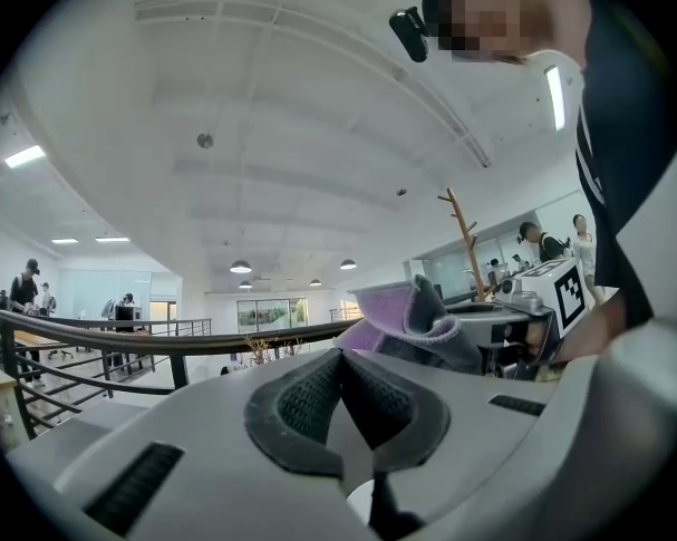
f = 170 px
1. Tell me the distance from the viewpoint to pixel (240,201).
That's 3.43m.
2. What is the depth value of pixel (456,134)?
It's 1.92m away.
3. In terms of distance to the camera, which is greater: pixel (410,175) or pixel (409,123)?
Pixel (410,175) lies farther out.
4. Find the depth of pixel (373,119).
Maybe 1.99m.
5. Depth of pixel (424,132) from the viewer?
I'd estimate 2.14m.
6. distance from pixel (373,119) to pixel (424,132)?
Looks like 0.93m.
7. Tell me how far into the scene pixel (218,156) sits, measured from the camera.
Estimated at 2.18m.
